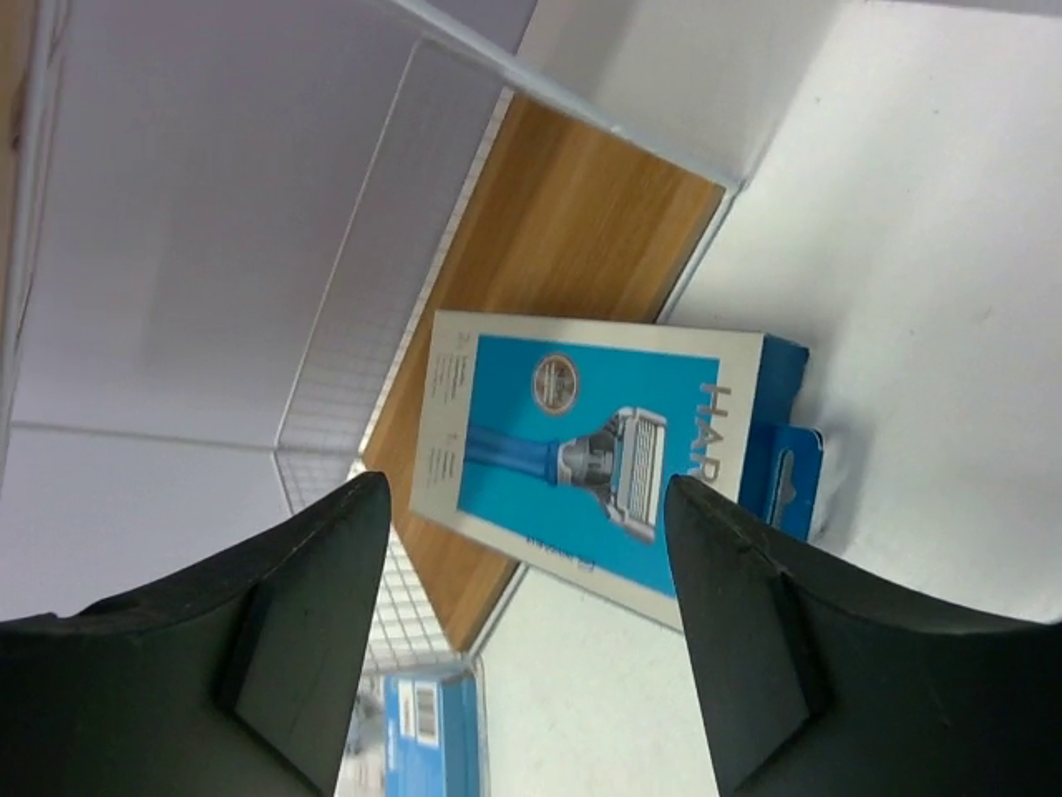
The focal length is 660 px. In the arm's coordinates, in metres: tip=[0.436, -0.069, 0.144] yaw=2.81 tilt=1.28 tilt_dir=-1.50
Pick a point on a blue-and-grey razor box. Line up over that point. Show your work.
Blue-and-grey razor box: at (599, 455)
Going straight down, the gripper lands at: (798, 497)
Error right in the image ~ -0.073 m
Error up in the image ~ 0.019 m
Image right, in the arm's axes = (cos(yaw), sin(yaw)) = (cos(2.81), sin(2.81)) = (-0.946, 0.326)
Image up, in the arm's axes = (-sin(yaw), cos(yaw)) = (-0.326, -0.946)
Move = error right * image right + error up * image up = -0.073 * (-0.946, 0.326) + 0.019 * (-0.326, -0.946) = (0.063, -0.042) m
Target = tip + move = (0.436, -0.069) + (0.063, -0.042) = (0.499, -0.111) m
Length of the move = sqrt(0.063**2 + (-0.042)**2) = 0.076 m
Lined up to begin with (within 0.02 m)? 0.076 >= 0.02, so no
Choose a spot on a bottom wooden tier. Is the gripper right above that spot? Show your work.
Bottom wooden tier: at (565, 215)
Going straight down, the gripper lands at: (798, 497)
Error right in the image ~ -0.125 m
Error up in the image ~ 0.158 m
Image right, in the arm's axes = (cos(yaw), sin(yaw)) = (cos(2.81), sin(2.81)) = (-0.946, 0.326)
Image up, in the arm's axes = (-sin(yaw), cos(yaw)) = (-0.326, -0.946)
Move = error right * image right + error up * image up = -0.125 * (-0.946, 0.326) + 0.158 * (-0.326, -0.946) = (0.067, -0.190) m
Target = tip + move = (0.436, -0.069) + (0.067, -0.190) = (0.503, -0.259) m
Length of the move = sqrt(0.067**2 + (-0.190)**2) = 0.201 m
Lined up (within 0.02 m)? 0.201 >= 0.02, so no
